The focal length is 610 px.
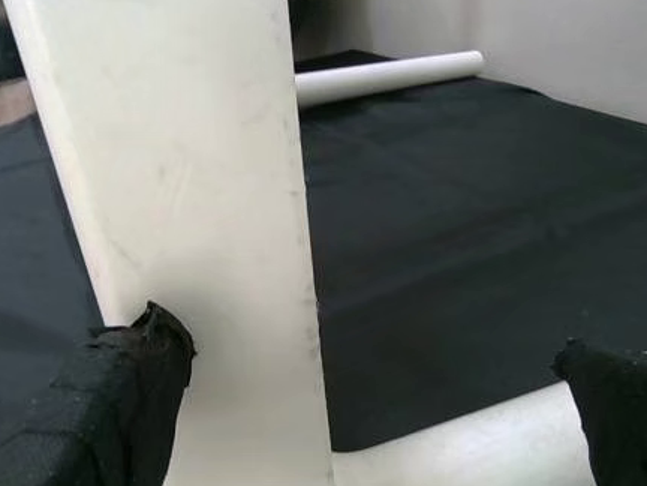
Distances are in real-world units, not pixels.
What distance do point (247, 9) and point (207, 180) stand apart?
1.07 inches

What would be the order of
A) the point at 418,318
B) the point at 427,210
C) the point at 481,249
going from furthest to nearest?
the point at 427,210 > the point at 481,249 > the point at 418,318

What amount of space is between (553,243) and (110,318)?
29.1cm

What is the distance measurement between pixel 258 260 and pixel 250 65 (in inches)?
1.27

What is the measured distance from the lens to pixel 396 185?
0.432 meters

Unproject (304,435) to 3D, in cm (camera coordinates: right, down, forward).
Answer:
(-0.4, 4.0, 12.6)

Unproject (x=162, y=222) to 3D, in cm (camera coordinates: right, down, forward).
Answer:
(-2.6, -0.3, 10.0)

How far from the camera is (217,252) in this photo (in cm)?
10.4

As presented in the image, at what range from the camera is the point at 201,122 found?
0.323 feet

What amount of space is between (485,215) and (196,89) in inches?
12.06

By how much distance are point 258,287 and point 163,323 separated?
19 millimetres

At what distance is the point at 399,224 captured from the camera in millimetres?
379

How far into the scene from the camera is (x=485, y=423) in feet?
0.588

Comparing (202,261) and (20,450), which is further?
(202,261)

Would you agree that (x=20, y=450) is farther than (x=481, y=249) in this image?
No

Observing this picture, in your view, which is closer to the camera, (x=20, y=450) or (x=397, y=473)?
(x=20, y=450)

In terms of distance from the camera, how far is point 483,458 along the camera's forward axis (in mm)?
169

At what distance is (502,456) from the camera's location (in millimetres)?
169

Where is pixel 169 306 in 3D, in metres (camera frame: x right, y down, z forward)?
(-0.026, 0.011, 0.103)

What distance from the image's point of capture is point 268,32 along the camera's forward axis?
10.0 centimetres

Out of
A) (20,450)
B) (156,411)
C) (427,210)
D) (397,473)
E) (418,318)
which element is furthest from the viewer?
(427,210)

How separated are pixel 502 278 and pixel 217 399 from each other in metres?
0.230

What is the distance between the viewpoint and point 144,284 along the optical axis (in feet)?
0.331
